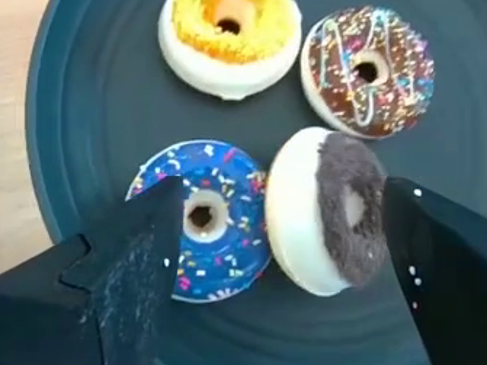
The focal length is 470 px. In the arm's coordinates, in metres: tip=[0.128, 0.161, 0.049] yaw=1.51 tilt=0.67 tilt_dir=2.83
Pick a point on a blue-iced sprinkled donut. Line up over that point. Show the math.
Blue-iced sprinkled donut: pixel (201, 213)
Spot straight below the gripper: (246, 210)
Error right in the image ≈ -0.013 m
Error up in the image ≈ -0.001 m
Image right, in the arm's axes = (cos(yaw), sin(yaw)) = (cos(1.51), sin(1.51)) = (0.061, 0.998)
Image up, in the arm's axes = (-sin(yaw), cos(yaw)) = (-0.998, 0.061)
Move = error right * image right + error up * image up = -0.013 * (0.061, 0.998) + (-0.001) * (-0.998, 0.061) = (0.000, -0.013) m
Target = tip + move = (0.128, 0.161) + (0.000, -0.013) = (0.128, 0.148) m
Distance to move = sqrt(0.000^2 + (-0.013)^2) = 0.013 m
Lined up to begin with (within 0.02 m)? 0.013 < 0.02, so yes
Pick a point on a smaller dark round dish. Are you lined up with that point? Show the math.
Smaller dark round dish: pixel (108, 69)
Spot straight below the gripper: (246, 210)
Error right in the image ≈ -0.043 m
Error up in the image ≈ 0.047 m
Image right, in the arm's axes = (cos(yaw), sin(yaw)) = (cos(1.51), sin(1.51)) = (0.061, 0.998)
Image up, in the arm's axes = (-sin(yaw), cos(yaw)) = (-0.998, 0.061)
Move = error right * image right + error up * image up = -0.043 * (0.061, 0.998) + 0.047 * (-0.998, 0.061) = (-0.050, -0.040) m
Target = tip + move = (0.128, 0.161) + (-0.050, -0.040) = (0.078, 0.121) m
Distance to move = sqrt((-0.050)^2 + (-0.040)^2) = 0.064 m
Lined up (within 0.02 m)? 0.064 >= 0.02, so no
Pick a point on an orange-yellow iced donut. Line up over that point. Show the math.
Orange-yellow iced donut: pixel (230, 16)
Spot straight below the gripper: (246, 210)
Error right in the image ≈ -0.003 m
Error up in the image ≈ 0.067 m
Image right, in the arm's axes = (cos(yaw), sin(yaw)) = (cos(1.51), sin(1.51)) = (0.061, 0.998)
Image up, in the arm's axes = (-sin(yaw), cos(yaw)) = (-0.998, 0.061)
Move = error right * image right + error up * image up = -0.003 * (0.061, 0.998) + 0.067 * (-0.998, 0.061) = (-0.067, 0.001) m
Target = tip + move = (0.128, 0.161) + (-0.067, 0.001) = (0.061, 0.162) m
Distance to move = sqrt((-0.067)^2 + 0.001^2) = 0.067 m
Lined up to begin with (within 0.02 m)? 0.067 >= 0.02, so no
